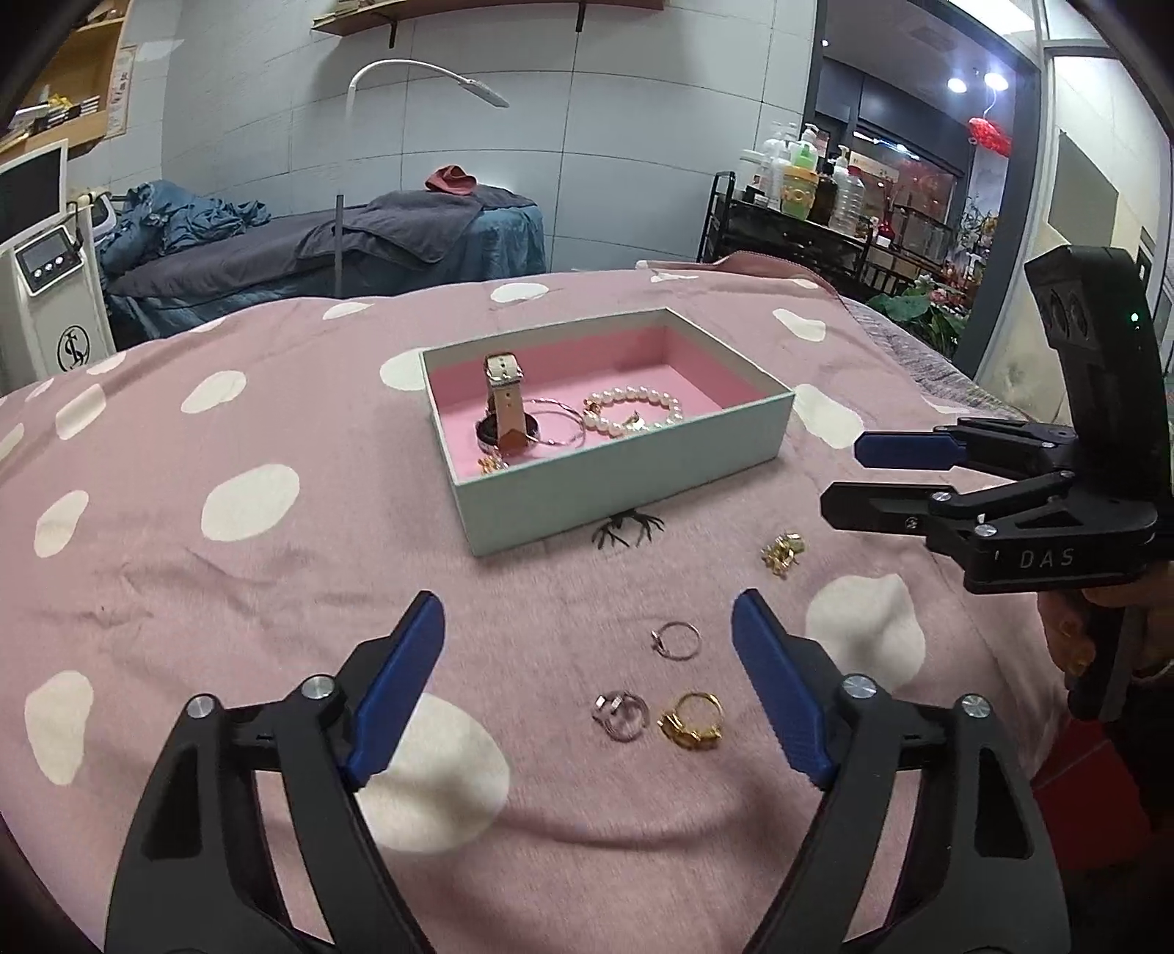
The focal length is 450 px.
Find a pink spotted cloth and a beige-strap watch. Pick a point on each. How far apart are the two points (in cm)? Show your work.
Pink spotted cloth: pixel (650, 846), depth ≈ 10.7 cm
Beige-strap watch: pixel (503, 376), depth ≈ 24.6 cm
Difference in the image plane ≈ 18.7 cm
Depth difference = 24.6 − 10.7 = 13.9 cm
Total distance = √(difference in the image plane² + depth difference²) = √(18.7² + 13.9²) = 23.3 cm
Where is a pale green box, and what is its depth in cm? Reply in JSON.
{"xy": [527, 501], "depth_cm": 20.5}
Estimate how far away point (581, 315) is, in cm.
43.8
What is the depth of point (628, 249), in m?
1.360
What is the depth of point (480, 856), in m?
0.099
